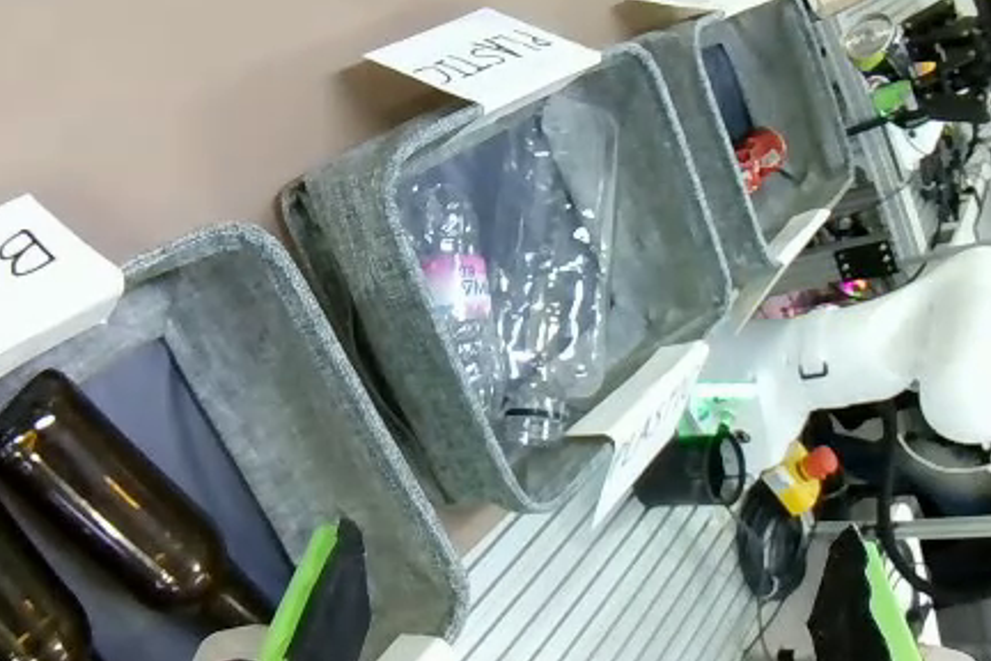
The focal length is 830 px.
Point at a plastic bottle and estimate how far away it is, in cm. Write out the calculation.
Pixel: (448, 239)
Endpoints: (433, 179), (490, 408)
Apparent size = sqrt((490 - 433)^2 + (408 - 179)^2) = 236 px
Physical size ≈ 15.5 cm
Depth = focal length * physical size / apparent size = 830 * 15.5 / 236 = 54.5 cm
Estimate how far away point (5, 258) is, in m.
0.299
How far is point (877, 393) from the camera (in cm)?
86.2
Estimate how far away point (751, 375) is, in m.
0.921
